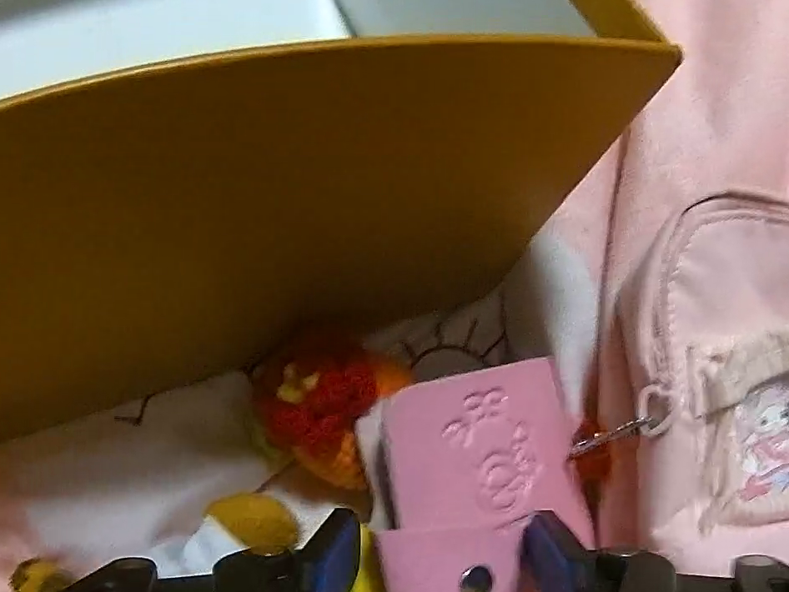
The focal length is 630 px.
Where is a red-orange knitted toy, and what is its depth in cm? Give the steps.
Pixel: (311, 391)
Edge pixels: (297, 461), (349, 337)
Apparent size = √((349 − 297)² + (461 − 337)²) = 134 px
Physical size ≈ 3.5 cm
Depth = focal length × physical size ÷ apparent size = 630 × 3.5 ÷ 134 = 16.5 cm
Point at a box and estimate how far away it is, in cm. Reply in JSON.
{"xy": [195, 90], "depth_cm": 7.7}
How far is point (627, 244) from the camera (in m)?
0.18
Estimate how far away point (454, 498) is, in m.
0.15
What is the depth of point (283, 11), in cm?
23.7
